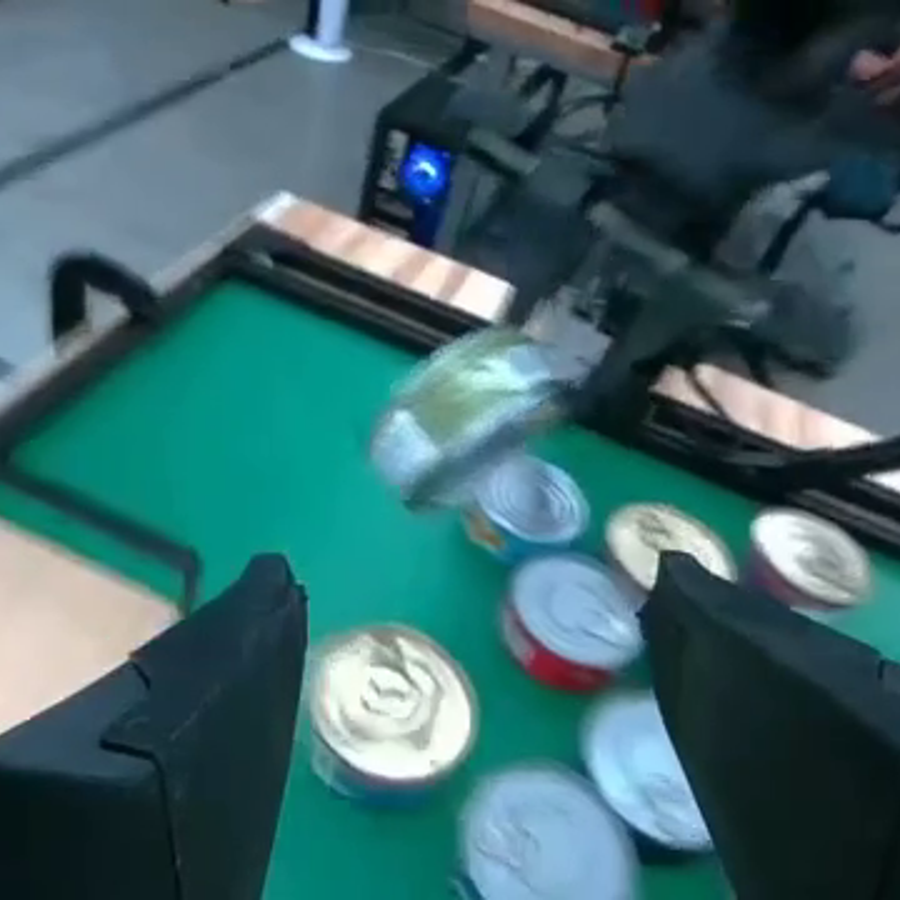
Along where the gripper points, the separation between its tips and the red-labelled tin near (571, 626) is 13.0 inches.
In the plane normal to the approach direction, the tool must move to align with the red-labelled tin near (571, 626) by 3.7 inches to the right and 8.2 inches down.
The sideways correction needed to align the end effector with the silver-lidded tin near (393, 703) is 0.5 inches to the left.
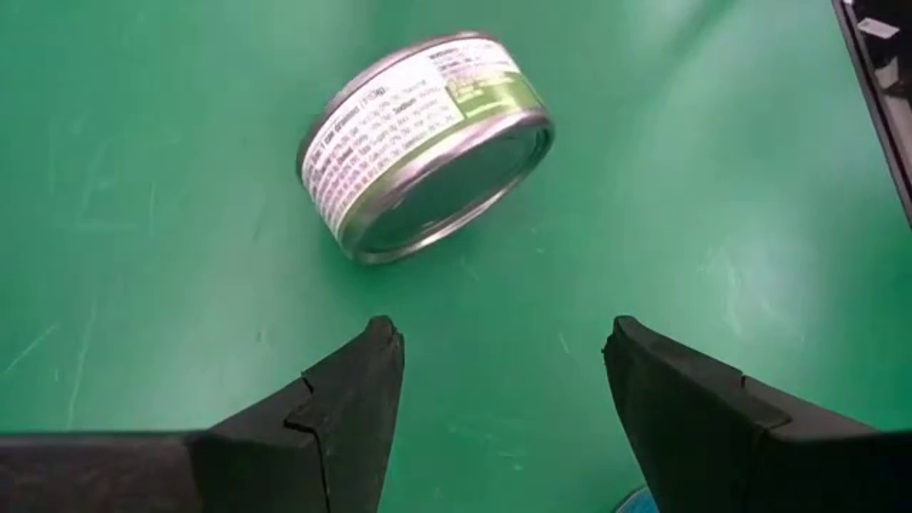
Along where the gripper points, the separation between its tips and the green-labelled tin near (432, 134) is 1.3 inches.
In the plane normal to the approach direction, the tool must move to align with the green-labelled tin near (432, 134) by 0.7 inches to the left and 1.8 inches up.
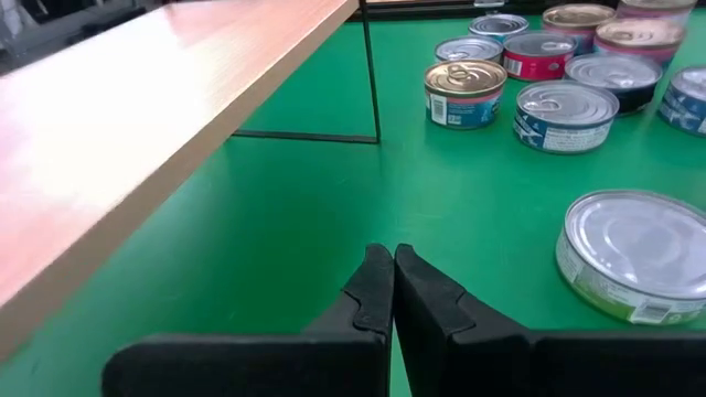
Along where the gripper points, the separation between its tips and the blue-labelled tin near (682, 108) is 10.6 inches.
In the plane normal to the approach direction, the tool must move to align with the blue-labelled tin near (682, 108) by 12.4 inches to the right and 0.9 inches up.
